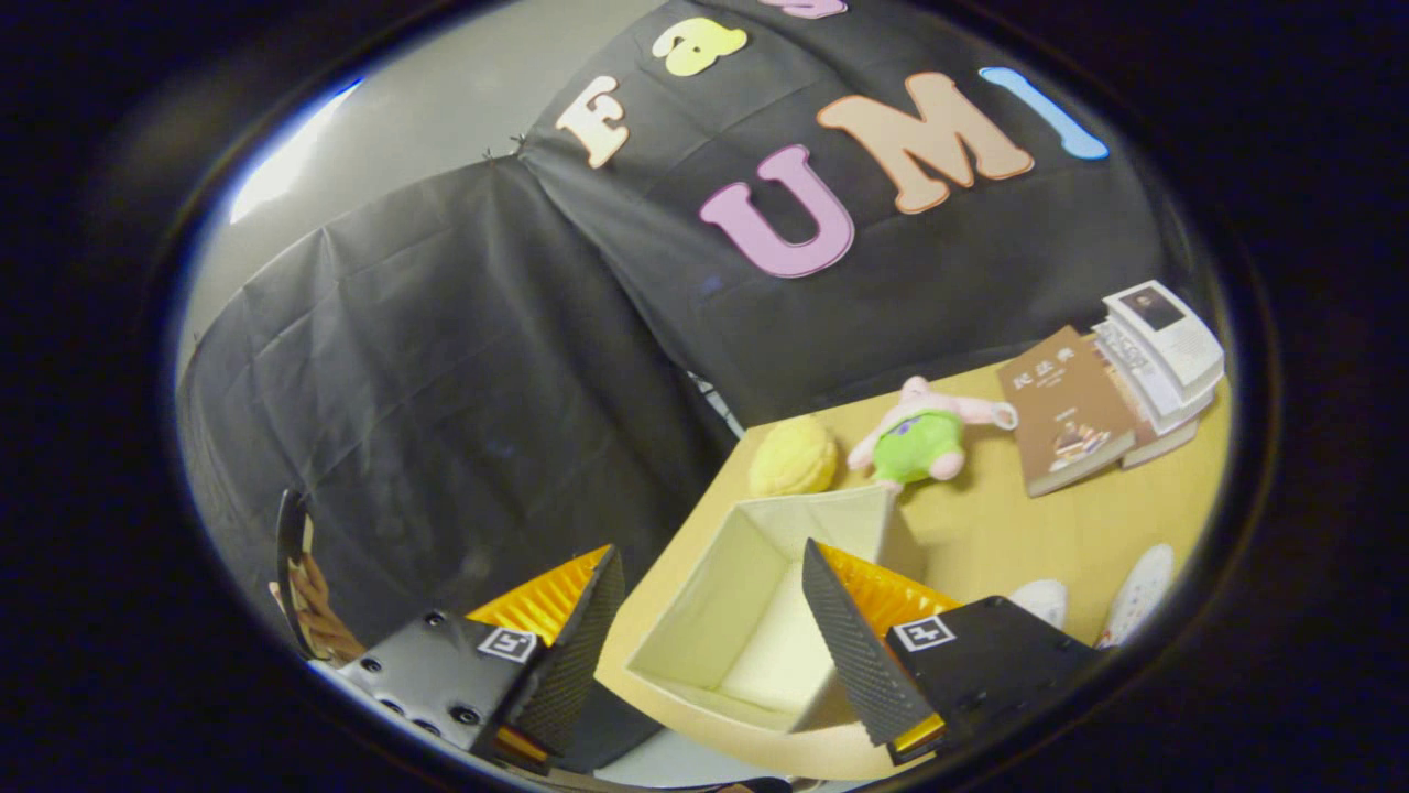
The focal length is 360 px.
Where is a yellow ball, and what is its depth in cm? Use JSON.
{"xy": [795, 460], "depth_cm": 57.3}
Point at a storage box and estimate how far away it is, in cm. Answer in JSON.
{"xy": [731, 653], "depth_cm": 35.0}
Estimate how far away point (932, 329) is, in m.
0.708
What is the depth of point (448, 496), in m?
0.561
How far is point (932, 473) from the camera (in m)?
0.396
